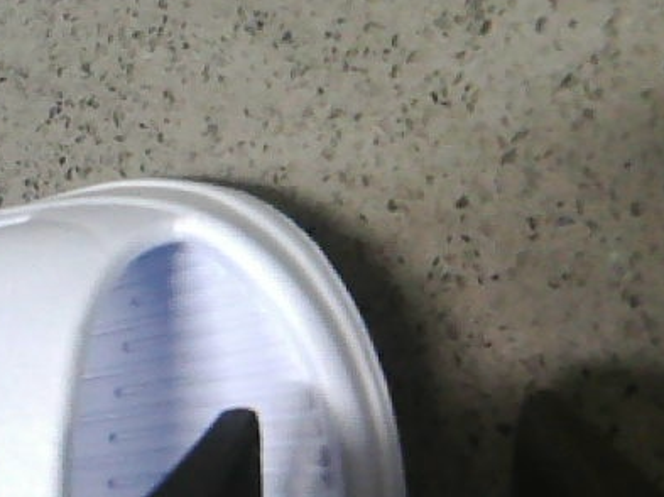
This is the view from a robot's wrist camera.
* **farther one between point (413, 168) and point (66, 100):** Point (66, 100).
* **point (93, 257) distance from lens:** 5.6 inches.
* **which nearer point (266, 27) vs point (548, 371):** Point (548, 371).
* **point (440, 166) → point (482, 58) length:** 0.9 inches.
